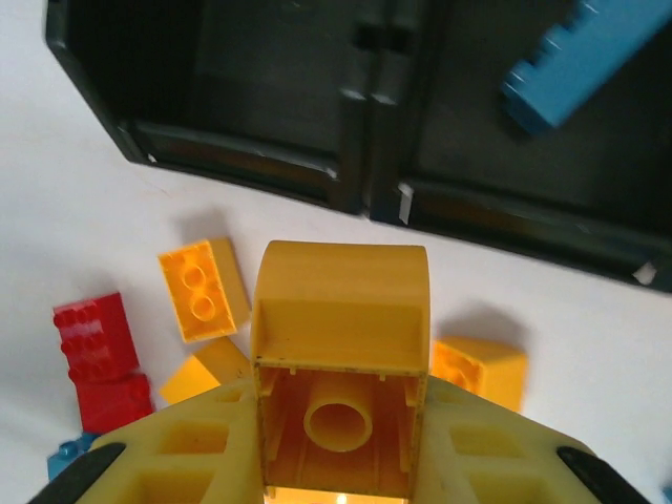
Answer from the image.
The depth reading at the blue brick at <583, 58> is 144 mm.
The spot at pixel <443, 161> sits 190 mm from the camera.
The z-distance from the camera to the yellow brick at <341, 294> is 72 mm.
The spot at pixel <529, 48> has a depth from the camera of 176 mm.
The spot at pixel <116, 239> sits 243 mm from the camera.
